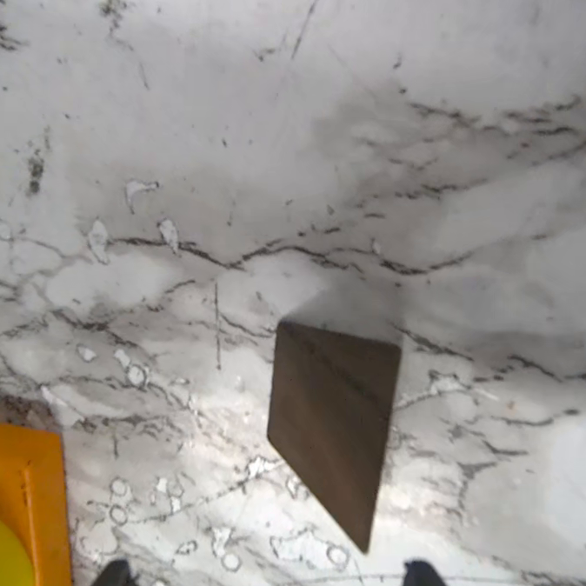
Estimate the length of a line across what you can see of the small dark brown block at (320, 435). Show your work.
Real span: about 2.7 cm
Edges: (267, 427), (385, 445)
Span in the image = sqrt((385 - 267)^2 + (445 - 427)^2) = 119 px
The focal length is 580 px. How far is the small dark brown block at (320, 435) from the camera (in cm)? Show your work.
Depth = focal length * real span / span in the image = 580 * 2.7 / 119 = 13.2 cm
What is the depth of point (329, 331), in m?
0.13
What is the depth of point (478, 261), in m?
0.12
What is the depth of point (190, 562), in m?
0.15
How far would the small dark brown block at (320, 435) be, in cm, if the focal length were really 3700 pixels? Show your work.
Depth = focal length * real span / span in the image = 3700 * 2.7 / 119 = 83.9 cm
